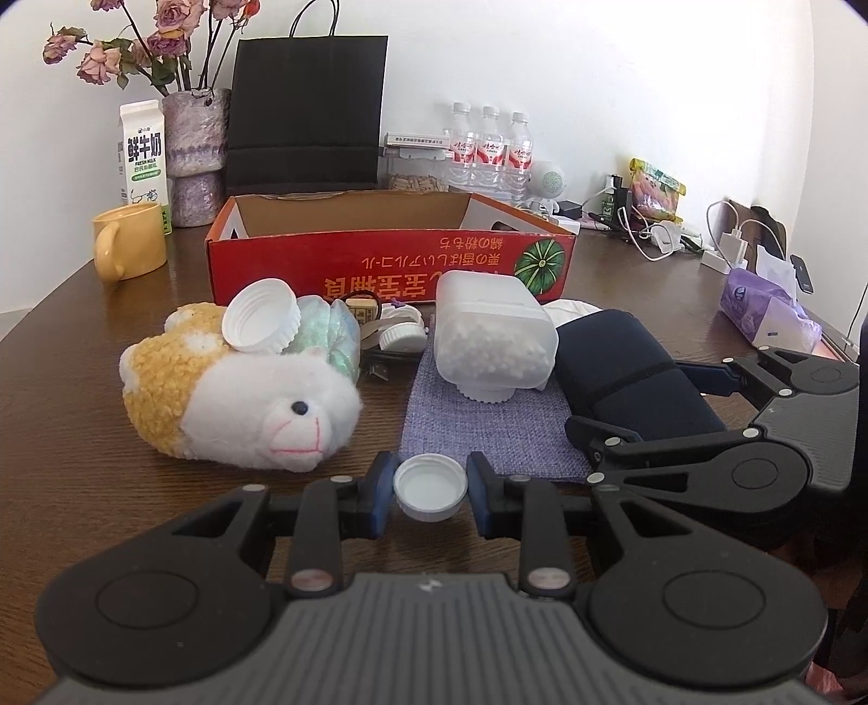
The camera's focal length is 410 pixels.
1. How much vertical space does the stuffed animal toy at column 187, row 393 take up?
About 0.058 m.
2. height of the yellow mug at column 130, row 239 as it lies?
About 0.075 m.
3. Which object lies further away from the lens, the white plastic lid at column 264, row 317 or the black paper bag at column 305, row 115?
The black paper bag.
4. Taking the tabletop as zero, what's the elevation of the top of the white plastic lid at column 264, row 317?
About 0.069 m.
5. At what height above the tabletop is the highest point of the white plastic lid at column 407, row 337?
About 0.034 m.
